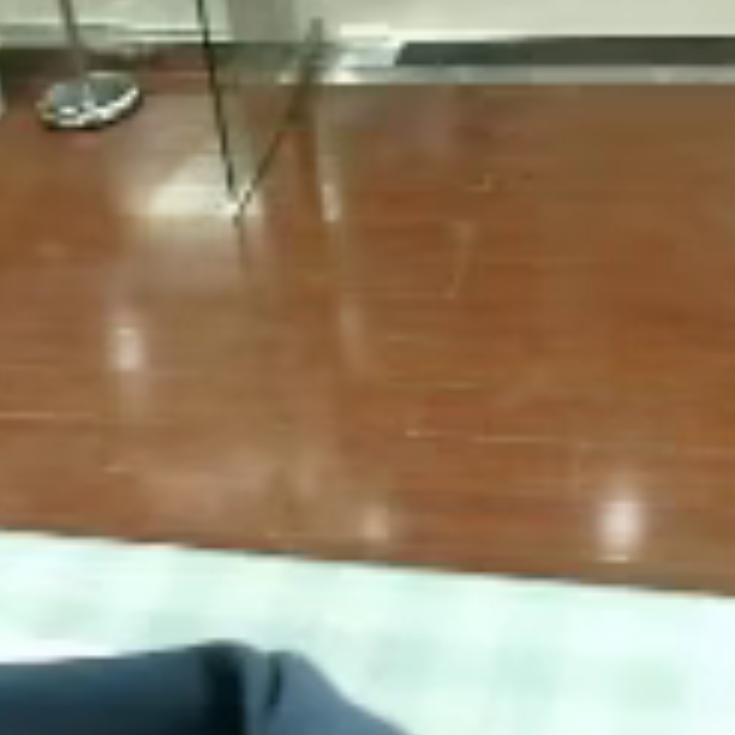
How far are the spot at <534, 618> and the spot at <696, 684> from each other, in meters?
Roughly 0.108 meters
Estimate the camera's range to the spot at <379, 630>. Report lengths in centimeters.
Roughly 87.2 centimeters
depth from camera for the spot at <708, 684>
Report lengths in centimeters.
Roughly 82.0 centimeters
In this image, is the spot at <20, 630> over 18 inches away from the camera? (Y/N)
Y
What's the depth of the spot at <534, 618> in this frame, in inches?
Roughly 34.3 inches
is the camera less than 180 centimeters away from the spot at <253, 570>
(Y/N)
Y
